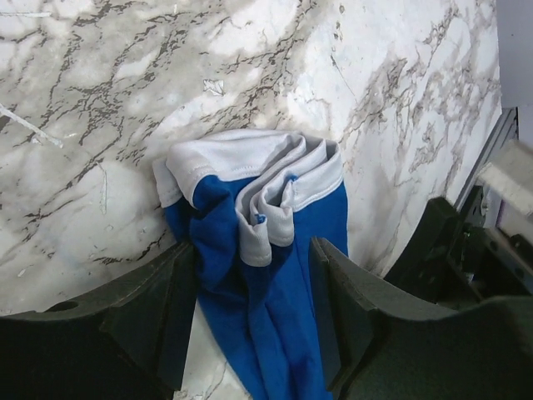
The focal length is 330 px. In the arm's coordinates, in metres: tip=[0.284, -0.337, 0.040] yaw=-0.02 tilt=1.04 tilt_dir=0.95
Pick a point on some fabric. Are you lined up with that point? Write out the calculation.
Fabric: at (246, 193)
Where the gripper would land, going straight down: (254, 245)
Offset right in the image ≈ 0.001 m
Offset up in the image ≈ 0.024 m
Image right, in the arm's axes = (cos(yaw), sin(yaw)) = (cos(-0.02), sin(-0.02)) = (1.000, -0.020)
Image up, in the arm's axes = (-sin(yaw), cos(yaw)) = (0.020, 1.000)
Move = offset right · image right + offset up · image up = 0.001 · (1.000, -0.020) + 0.024 · (0.020, 1.000) = (0.001, 0.024) m
Goal = tip + move = (0.284, -0.337) + (0.001, 0.024) = (0.285, -0.313) m
Distance to move = √(0.001² + 0.024²) = 0.024 m
Lined up (within 0.02 m)? 0.024 ≥ 0.02, so no
